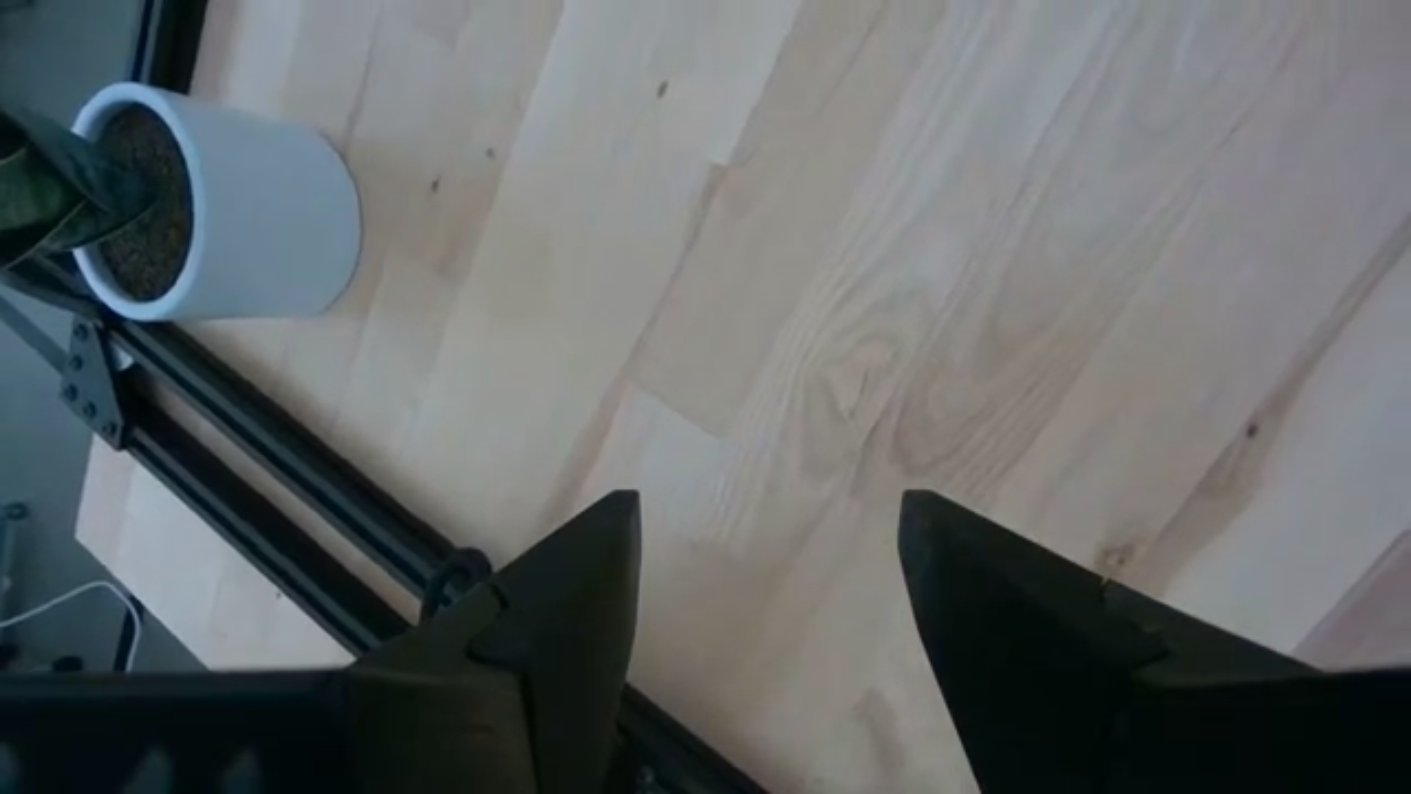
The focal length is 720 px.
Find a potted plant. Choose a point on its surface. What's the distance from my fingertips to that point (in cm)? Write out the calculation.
Where the fingertips would meet: at (777, 528), depth ≈ 11.0 cm
Potted plant: at (192, 195), depth ≈ 27.4 cm
Ahead = object depth − fingertip depth = 27.4 − 11.0 = 16.4 cm
Right of the fingertips ≈ -21.1 cm
Down from the fingertips ≈ -10.0 cm
Distance = √(ahead² + right² + down²) = √(16.4² + (-21.1)² + (-10.0)²) = 28.5 cm
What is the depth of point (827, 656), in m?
0.275
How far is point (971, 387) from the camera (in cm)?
24.1
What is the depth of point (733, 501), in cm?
28.2
